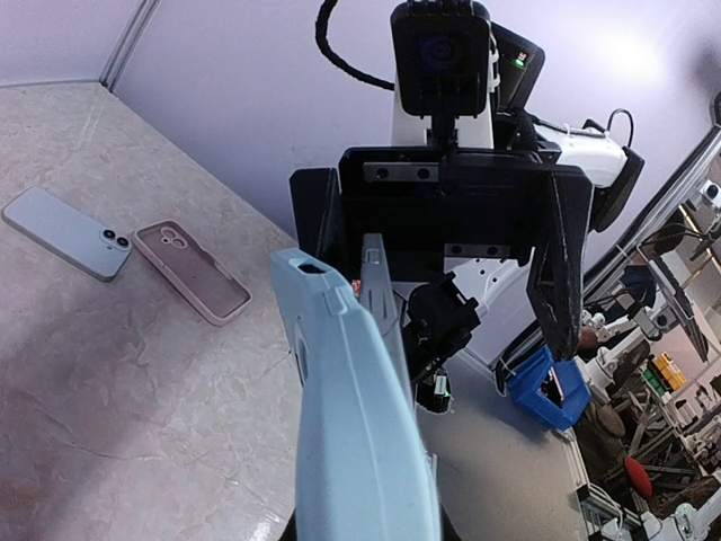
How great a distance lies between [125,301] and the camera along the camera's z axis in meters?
0.337

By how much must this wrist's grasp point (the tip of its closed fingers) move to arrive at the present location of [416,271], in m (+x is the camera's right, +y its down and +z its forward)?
(0.027, -0.051, 0.110)

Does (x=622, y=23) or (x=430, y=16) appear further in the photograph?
(x=622, y=23)

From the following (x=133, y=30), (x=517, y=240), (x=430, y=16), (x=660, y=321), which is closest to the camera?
(x=430, y=16)

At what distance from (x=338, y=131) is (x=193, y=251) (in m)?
0.342

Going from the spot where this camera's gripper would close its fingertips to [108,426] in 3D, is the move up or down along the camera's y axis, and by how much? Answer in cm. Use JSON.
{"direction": "down", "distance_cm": 6.5}

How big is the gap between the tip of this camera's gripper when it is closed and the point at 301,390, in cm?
33.3

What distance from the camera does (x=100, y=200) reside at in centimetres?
40.7

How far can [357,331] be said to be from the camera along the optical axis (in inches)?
3.10

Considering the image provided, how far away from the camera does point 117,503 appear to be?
0.203 meters

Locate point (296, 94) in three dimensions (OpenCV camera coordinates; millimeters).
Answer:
(-114, -310, 646)

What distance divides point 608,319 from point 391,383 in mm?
1325

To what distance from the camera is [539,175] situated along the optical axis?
0.164 meters

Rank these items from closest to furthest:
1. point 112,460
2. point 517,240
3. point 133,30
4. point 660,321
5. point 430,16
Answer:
point 430,16, point 517,240, point 112,460, point 133,30, point 660,321

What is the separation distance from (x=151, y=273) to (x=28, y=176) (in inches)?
7.98

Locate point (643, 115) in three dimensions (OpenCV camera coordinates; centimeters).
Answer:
(50.2, -27.7, 54.9)

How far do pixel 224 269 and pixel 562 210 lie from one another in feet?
1.314

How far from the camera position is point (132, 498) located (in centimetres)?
21.3

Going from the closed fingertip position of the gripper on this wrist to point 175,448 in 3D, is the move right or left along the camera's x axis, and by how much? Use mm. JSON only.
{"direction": "left", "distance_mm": 147}

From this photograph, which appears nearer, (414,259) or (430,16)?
(430,16)

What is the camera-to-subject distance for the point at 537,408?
701 millimetres

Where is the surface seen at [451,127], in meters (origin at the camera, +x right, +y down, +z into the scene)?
(0.041, -0.065, 0.170)

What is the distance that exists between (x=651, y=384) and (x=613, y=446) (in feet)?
2.838

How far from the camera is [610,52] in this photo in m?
0.522

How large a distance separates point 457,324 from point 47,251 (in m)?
0.477

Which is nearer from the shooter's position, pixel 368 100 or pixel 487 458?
pixel 487 458

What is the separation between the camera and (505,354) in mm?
762
